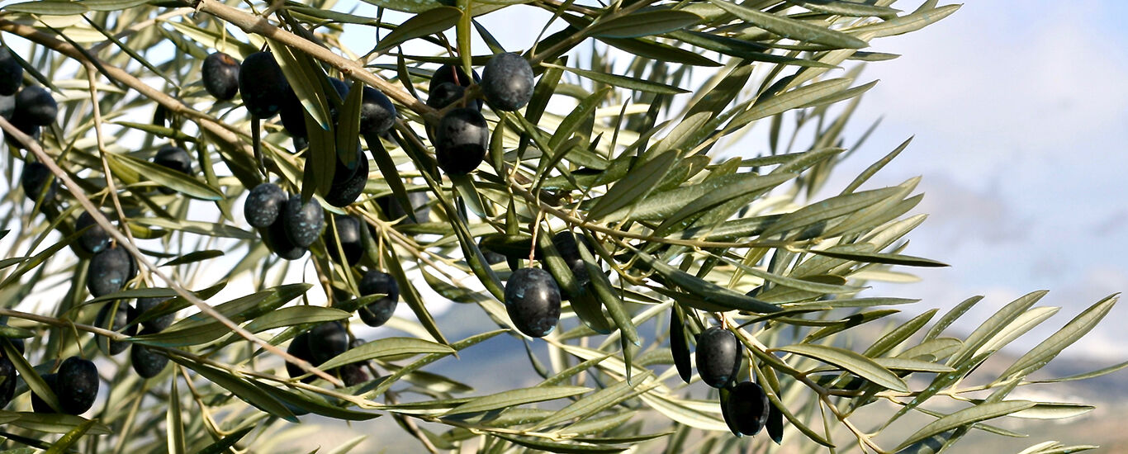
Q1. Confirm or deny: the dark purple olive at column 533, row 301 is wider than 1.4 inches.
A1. no

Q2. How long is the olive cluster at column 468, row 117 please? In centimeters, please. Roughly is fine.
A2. 4 centimeters

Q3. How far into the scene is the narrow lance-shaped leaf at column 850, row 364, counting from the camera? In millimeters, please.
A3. 512 millimeters

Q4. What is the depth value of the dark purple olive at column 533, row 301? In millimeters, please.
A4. 504 millimeters

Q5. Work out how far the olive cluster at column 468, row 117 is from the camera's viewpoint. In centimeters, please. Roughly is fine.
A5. 49 centimeters

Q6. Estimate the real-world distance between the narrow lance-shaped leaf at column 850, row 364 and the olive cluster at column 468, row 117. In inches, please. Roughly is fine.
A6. 6 inches

